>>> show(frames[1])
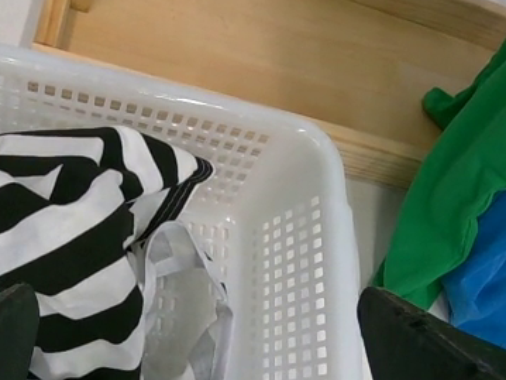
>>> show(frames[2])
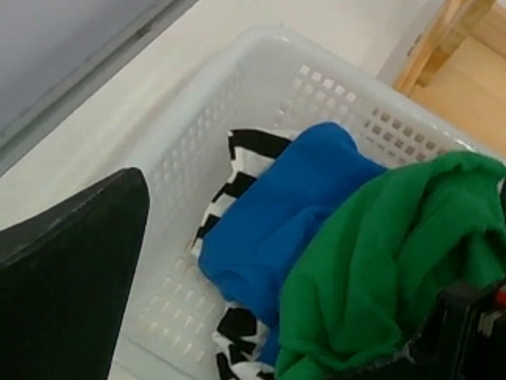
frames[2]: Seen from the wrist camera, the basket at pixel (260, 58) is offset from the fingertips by 60mm left.
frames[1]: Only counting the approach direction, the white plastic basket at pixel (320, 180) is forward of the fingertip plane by 189mm.
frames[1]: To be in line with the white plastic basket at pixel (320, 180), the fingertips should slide 77mm right.
